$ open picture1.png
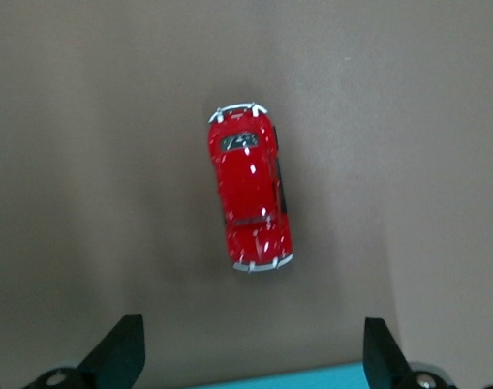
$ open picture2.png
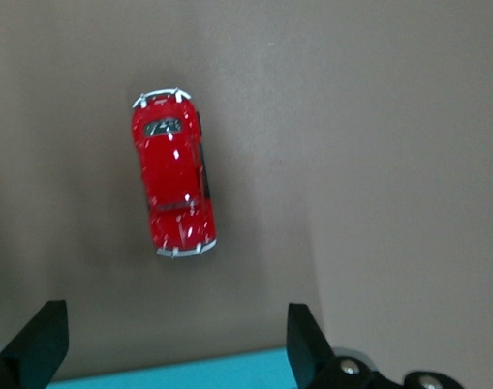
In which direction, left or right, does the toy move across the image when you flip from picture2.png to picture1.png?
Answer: Right
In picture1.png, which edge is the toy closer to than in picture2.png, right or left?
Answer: Right
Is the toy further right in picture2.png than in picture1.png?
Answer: No
